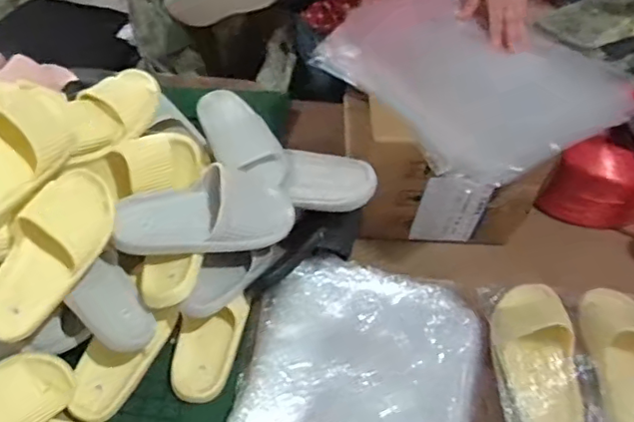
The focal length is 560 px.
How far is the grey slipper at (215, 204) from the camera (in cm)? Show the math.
Edge pixels: (115, 214), (294, 206)
True size across the line of sight ≈ 27.2 cm
Size in pixels = √((294 - 115)² + (214 - 206)²) = 179 px
Distance = focal length · true size / size in pixels = 560 · 27.2 / 179 = 85.1 cm
